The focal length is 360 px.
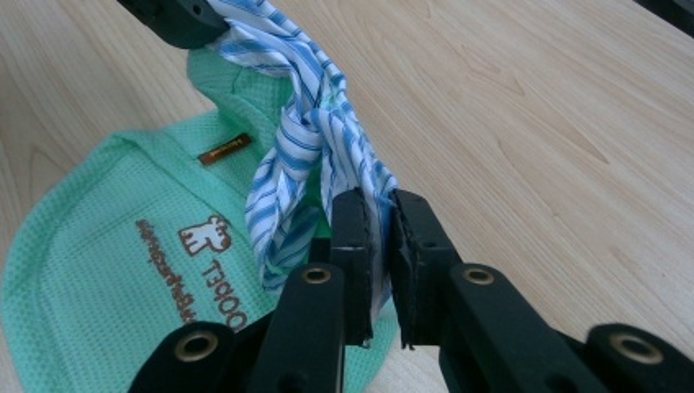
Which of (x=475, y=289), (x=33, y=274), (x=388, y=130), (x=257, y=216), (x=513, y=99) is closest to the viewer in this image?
(x=475, y=289)

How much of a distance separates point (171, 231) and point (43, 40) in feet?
0.577

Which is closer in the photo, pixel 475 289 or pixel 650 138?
pixel 475 289

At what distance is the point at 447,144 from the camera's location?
0.747 feet

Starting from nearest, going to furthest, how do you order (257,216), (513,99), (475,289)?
(475,289)
(257,216)
(513,99)

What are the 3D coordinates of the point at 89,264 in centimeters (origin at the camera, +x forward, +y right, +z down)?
(17.0, -12.4, 3.3)

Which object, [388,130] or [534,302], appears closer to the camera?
[534,302]

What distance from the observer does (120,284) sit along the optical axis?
16.7 cm

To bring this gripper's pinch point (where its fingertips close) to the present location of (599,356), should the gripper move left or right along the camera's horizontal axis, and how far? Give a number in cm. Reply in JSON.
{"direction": "right", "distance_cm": 3.0}

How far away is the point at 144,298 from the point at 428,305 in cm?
14.5

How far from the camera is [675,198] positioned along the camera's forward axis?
0.733 ft

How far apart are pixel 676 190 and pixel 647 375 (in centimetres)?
24.7

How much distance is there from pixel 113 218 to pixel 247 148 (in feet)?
0.256

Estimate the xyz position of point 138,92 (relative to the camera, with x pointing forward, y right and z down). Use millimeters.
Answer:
(223, -131, -65)

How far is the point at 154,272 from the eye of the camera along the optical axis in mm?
171

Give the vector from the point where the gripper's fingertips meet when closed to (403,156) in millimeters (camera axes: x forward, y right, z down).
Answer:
(108, 26, -31)

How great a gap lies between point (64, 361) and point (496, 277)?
18.0cm

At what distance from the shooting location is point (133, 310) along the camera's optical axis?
16.3 cm

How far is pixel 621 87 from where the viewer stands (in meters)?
0.268

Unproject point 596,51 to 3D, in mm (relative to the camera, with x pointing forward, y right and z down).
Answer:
(286, 203, -117)

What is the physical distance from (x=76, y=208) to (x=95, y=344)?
71mm

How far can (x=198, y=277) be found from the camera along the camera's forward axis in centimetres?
17.1

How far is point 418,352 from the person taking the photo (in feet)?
0.549

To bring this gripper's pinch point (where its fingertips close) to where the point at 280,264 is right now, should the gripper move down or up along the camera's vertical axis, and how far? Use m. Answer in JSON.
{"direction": "down", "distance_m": 0.019}

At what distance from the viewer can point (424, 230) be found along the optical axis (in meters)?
0.080

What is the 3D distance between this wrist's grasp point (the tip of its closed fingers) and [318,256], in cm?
3.6
